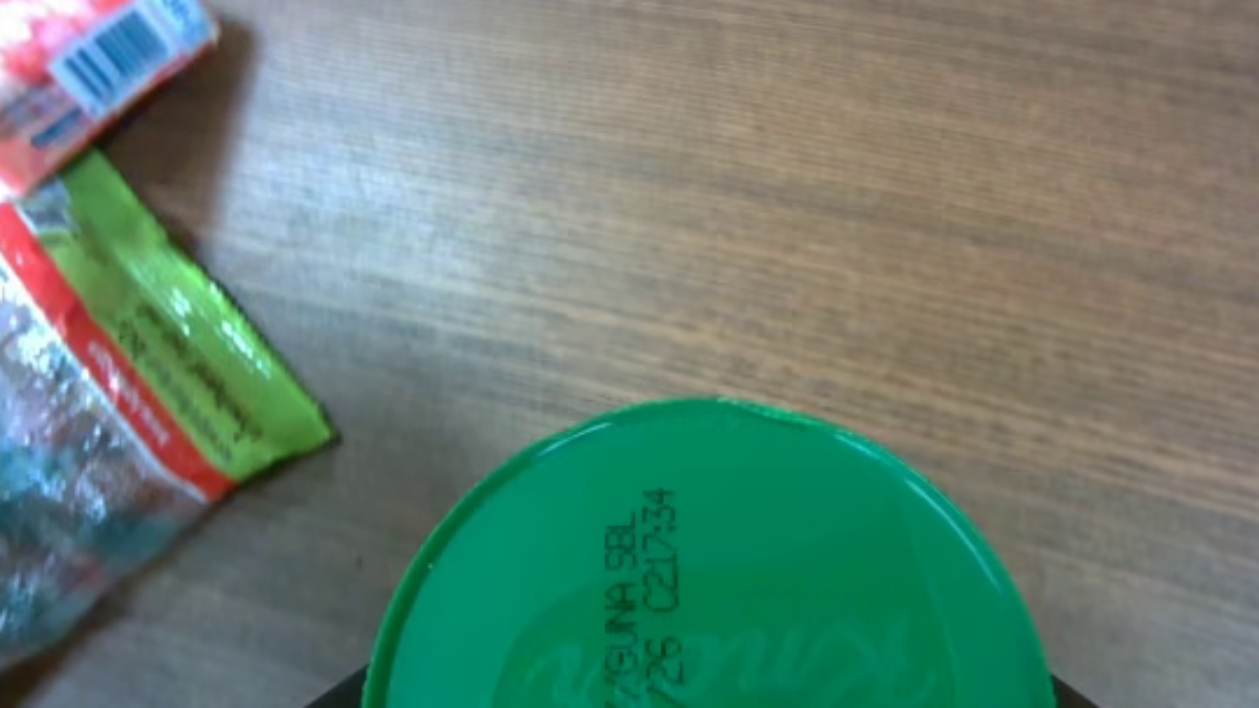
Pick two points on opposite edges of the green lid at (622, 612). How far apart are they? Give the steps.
True size ≈ 5.9 cm
Edges: (388, 612), (1024, 612)
Size in pixels = 1024 - 388 = 636 px
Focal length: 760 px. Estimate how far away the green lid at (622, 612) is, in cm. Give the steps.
Distance = focal length * true size / size in pixels = 760 * 5.9 / 636 = 7.1 cm
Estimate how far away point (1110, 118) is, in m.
0.195
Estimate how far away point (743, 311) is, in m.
0.193
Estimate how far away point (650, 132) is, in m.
0.205
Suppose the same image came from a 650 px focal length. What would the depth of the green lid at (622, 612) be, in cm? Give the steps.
Distance = focal length * true size / size in pixels = 650 * 5.9 / 636 = 6.0 cm
